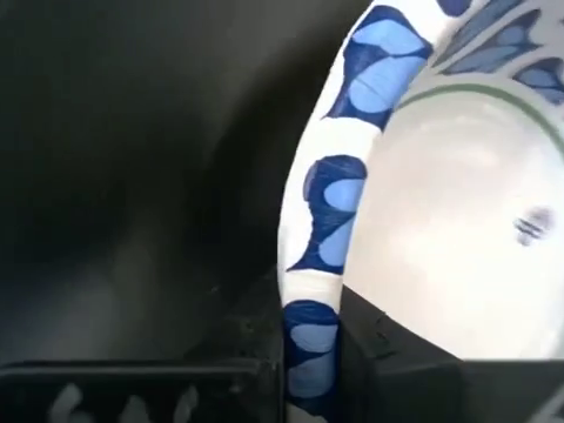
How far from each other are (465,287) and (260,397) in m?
0.15

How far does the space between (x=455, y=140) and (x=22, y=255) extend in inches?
6.05

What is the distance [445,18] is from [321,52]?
6.0cm

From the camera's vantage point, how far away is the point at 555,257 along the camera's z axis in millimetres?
167

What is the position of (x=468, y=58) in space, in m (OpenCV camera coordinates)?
(0.059, -0.049, 0.125)

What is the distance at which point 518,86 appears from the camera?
0.457ft

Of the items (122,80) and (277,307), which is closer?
(277,307)

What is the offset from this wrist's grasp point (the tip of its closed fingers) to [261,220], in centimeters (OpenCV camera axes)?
(-1.1, -1.7, 2.2)

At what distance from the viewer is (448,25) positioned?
0.07m

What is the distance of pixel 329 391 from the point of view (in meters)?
0.07

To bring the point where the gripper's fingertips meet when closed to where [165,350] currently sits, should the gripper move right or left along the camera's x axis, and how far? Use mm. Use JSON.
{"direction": "left", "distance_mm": 46}

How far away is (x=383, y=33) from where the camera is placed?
6.9 cm

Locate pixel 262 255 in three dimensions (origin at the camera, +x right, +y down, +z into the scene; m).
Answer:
(-0.007, 0.016, 0.135)

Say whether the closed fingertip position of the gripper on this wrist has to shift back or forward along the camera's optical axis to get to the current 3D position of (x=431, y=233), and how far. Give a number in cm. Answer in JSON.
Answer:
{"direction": "forward", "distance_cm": 4.2}

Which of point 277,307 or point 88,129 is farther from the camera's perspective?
point 88,129

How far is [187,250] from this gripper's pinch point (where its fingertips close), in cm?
4.1

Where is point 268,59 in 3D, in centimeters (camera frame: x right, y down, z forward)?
(-0.4, -4.8, 12.1)

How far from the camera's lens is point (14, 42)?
3.99 inches

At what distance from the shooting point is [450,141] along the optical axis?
144mm

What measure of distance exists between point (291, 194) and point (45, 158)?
82 mm

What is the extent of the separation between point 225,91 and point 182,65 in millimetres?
15

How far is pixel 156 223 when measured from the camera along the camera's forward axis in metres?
0.12

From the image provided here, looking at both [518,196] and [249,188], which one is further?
[518,196]

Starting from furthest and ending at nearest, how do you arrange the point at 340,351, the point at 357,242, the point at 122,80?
1. the point at 357,242
2. the point at 122,80
3. the point at 340,351

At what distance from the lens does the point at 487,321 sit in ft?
0.54

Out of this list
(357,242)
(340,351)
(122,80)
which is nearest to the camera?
(340,351)
